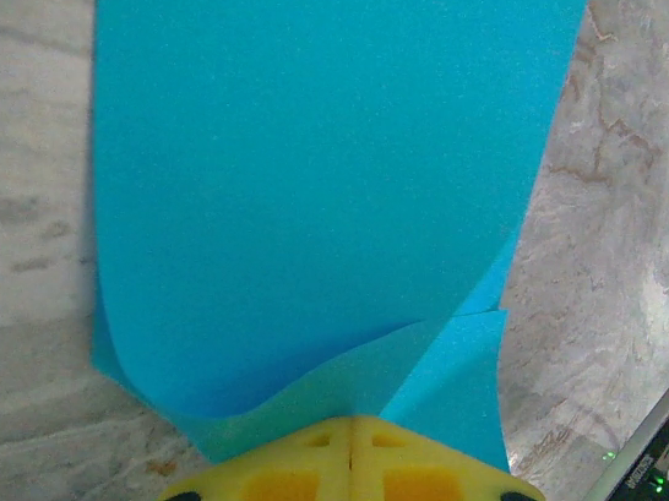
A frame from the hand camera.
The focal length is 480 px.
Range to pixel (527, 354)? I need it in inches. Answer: 5.7 in
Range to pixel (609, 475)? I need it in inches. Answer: 11.5 in
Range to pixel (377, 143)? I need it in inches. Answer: 3.1 in
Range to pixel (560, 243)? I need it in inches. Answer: 5.4 in
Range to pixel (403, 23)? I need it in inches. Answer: 3.0 in
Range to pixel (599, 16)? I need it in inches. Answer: 4.6 in
